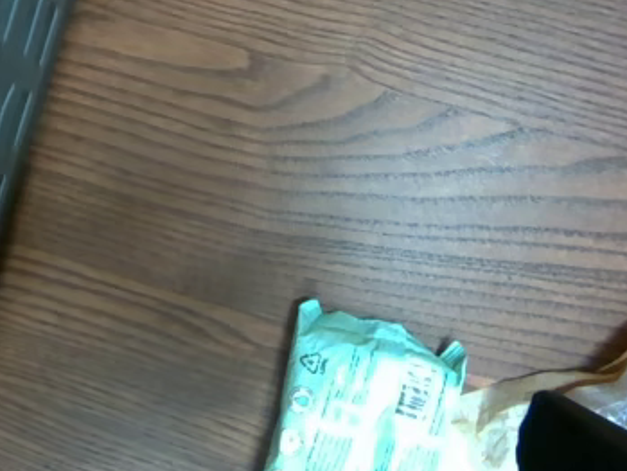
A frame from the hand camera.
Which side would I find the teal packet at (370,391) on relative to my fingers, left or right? That's right.
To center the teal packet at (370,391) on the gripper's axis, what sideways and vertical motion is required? It's 2.4 in right and 4.4 in down in the gripper's frame.
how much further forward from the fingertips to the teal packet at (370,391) About 4.9 in, forward only.
